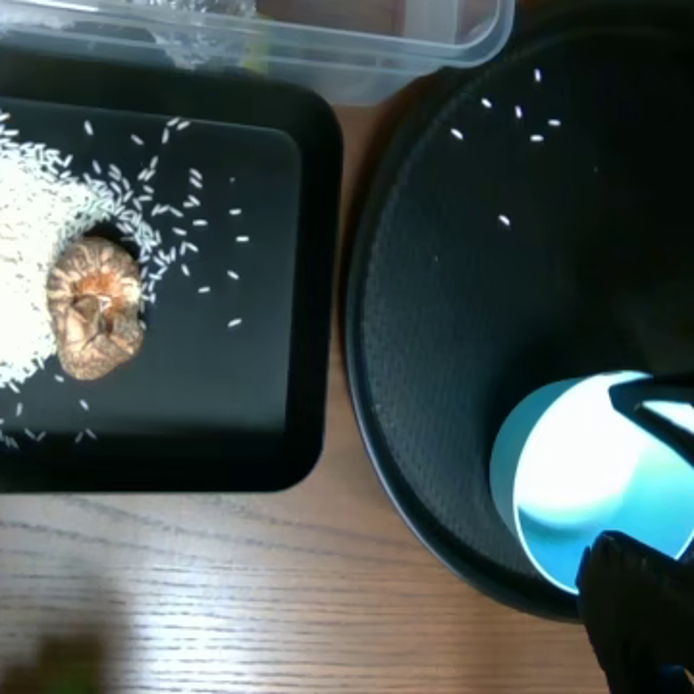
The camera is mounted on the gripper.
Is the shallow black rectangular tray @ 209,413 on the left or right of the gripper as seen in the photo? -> left
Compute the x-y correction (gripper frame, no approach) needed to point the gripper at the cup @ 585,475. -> 17.3 centimeters right, 15.4 centimeters down
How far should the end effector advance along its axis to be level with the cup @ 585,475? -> 22.3 centimeters
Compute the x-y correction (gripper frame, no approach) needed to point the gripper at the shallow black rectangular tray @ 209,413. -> 4.0 centimeters left, 10.0 centimeters down
